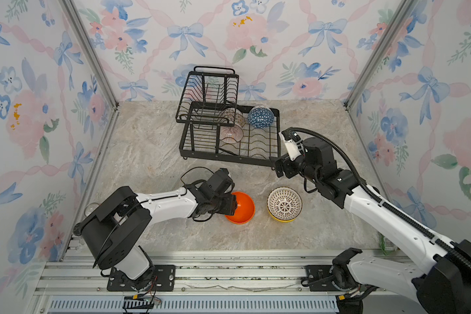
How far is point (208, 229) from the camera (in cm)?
85.0
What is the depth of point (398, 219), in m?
0.476
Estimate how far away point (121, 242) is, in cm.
43.8
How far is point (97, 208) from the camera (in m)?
0.476
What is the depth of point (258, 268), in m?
0.784
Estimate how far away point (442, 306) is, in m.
0.406
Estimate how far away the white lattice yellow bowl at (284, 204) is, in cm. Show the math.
Physical size ≈ 12.4 cm
Opposite edges: (265, 204), (303, 204)
Apparent size = 303 − 265 = 38 px
Focal length ≈ 250 px
Depth = focal length × physical size / apparent size = 250 × 12.4 / 38 = 81.6 cm
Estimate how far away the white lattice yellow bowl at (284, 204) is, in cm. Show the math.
Physical size ≈ 11.8 cm
Opposite edges: (284, 186), (284, 221)
Apparent size = 221 − 186 = 35 px
Depth = focal length × physical size / apparent size = 250 × 11.8 / 35 = 84.3 cm
